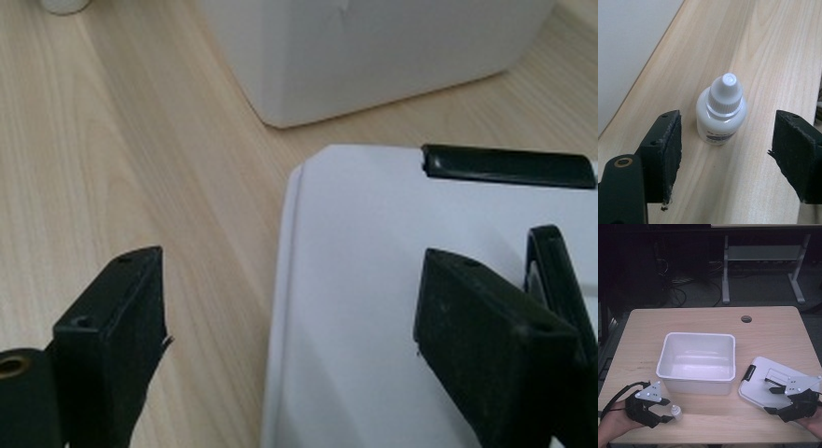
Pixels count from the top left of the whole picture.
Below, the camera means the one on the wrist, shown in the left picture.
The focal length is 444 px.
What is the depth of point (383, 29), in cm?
18.9
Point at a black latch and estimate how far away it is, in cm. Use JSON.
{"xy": [507, 165], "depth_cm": 17.8}
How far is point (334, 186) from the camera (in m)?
0.178
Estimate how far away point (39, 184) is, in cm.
21.5
